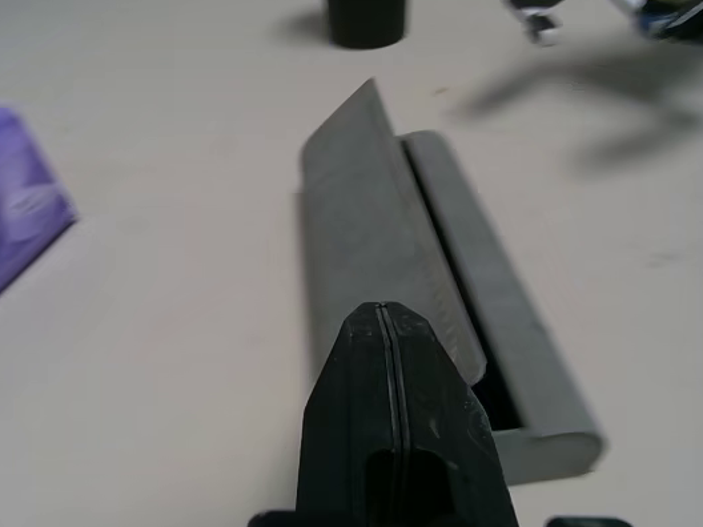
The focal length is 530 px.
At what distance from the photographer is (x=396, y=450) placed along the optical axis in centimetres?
7.9

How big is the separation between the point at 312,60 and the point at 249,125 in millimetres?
98

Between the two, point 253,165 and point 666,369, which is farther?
point 253,165

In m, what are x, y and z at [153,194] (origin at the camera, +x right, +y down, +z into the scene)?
(-0.103, -0.036, 0.266)

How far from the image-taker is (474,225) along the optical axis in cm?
18.3

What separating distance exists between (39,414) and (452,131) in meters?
0.232

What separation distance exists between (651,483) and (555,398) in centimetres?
3.6

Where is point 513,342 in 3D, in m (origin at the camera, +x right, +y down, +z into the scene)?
(0.044, 0.022, 0.146)

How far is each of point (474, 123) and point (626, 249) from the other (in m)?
0.117

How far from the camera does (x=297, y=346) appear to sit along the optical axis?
0.185 m

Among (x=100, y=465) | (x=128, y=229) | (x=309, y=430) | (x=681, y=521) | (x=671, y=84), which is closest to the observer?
(x=309, y=430)

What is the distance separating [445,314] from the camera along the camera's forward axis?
0.455ft

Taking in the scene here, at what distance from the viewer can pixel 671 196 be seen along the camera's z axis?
0.227m

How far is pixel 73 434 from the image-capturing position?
165 millimetres

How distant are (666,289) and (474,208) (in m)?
0.073

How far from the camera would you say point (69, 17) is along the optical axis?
0.533m

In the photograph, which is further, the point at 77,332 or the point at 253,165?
the point at 253,165

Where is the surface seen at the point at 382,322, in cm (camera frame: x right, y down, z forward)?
(0.6, 1.2, 10.9)

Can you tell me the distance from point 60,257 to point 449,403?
0.210 metres

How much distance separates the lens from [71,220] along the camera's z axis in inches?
9.85

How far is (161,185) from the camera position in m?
0.272

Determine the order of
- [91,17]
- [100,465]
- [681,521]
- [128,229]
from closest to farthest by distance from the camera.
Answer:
[681,521], [100,465], [128,229], [91,17]

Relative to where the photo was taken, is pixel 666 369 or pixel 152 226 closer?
pixel 666 369
